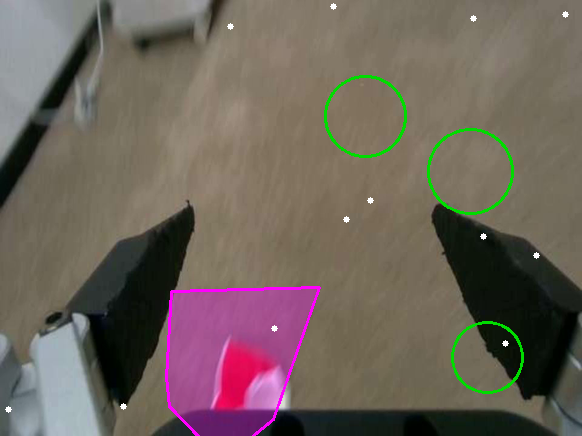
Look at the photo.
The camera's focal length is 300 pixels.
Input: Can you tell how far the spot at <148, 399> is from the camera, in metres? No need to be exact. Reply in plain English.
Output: Maybe 0.47 metres.
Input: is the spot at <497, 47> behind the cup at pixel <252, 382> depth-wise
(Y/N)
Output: Y
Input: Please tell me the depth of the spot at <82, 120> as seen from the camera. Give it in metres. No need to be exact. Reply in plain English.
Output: That's 0.95 metres.
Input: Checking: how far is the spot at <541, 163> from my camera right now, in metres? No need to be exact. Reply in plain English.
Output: The spot at <541, 163> sits about 0.40 metres away.
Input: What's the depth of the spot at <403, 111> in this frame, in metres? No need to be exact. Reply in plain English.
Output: Around 0.51 metres.
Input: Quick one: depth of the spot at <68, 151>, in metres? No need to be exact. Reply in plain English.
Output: The spot at <68, 151> sits about 0.91 metres away.
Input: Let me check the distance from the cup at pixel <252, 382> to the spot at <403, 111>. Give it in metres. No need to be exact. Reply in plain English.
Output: Close to 0.41 metres.
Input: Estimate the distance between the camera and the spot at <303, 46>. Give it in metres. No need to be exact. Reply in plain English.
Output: Approximately 0.69 metres.
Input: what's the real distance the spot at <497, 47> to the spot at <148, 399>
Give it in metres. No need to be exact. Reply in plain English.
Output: The distance is about 0.73 metres.
